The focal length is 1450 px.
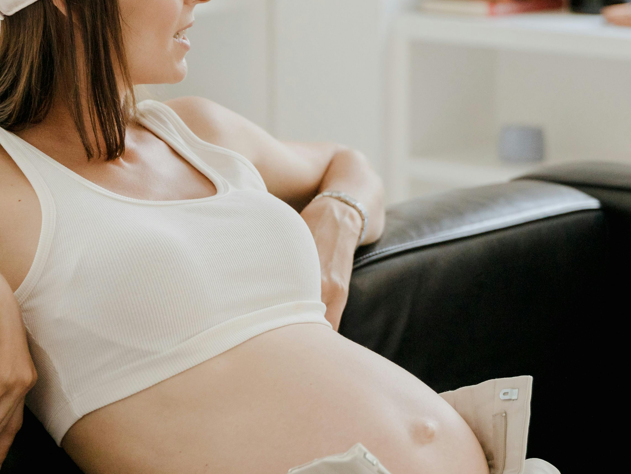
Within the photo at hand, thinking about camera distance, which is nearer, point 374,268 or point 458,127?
point 374,268

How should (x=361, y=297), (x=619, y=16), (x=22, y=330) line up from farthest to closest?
(x=619, y=16) → (x=361, y=297) → (x=22, y=330)

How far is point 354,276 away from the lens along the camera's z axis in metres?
1.64

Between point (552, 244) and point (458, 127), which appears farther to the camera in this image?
point (458, 127)

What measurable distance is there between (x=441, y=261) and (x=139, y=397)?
1.72 ft

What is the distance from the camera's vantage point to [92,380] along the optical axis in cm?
133

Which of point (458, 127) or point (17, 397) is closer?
point (17, 397)

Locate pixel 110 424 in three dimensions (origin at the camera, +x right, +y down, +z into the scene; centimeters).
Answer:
(-18, 17, 133)

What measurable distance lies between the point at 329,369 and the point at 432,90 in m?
1.99

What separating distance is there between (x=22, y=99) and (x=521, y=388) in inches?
22.7

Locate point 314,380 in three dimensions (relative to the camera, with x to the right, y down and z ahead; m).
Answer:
(0.00, 0.13, 1.36)

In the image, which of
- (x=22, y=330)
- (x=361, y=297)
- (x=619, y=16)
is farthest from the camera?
(x=619, y=16)

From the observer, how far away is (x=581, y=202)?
6.31ft

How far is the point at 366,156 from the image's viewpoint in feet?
10.9

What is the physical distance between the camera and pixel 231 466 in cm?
131

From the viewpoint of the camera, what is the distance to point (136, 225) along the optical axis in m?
1.36

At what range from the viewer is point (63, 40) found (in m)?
1.42

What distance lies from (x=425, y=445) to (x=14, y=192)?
0.45 meters

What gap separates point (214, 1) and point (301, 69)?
292mm

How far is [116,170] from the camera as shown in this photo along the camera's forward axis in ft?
4.80

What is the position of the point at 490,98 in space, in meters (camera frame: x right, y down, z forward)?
(0.42, -0.33, 3.49)

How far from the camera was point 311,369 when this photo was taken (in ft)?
4.49

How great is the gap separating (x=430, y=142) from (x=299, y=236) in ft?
6.11
